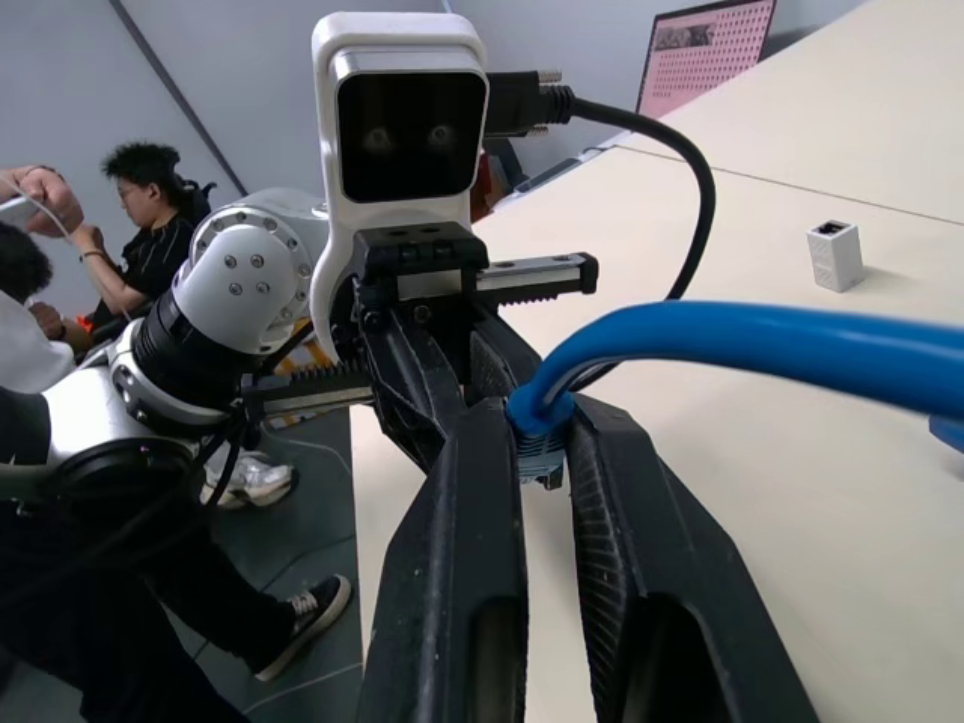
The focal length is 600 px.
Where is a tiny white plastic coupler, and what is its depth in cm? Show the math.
Location: (833, 253)
Endpoints: (830, 220), (843, 291)
Size in the image = √((843 - 830)² + (291 - 220)²) = 72 px
True size ≈ 4.0 cm
Depth = focal length · true size / size in the image = 600 · 4.0 / 72 = 33.3 cm
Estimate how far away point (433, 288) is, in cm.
15.9
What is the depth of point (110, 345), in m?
0.289
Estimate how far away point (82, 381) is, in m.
0.283
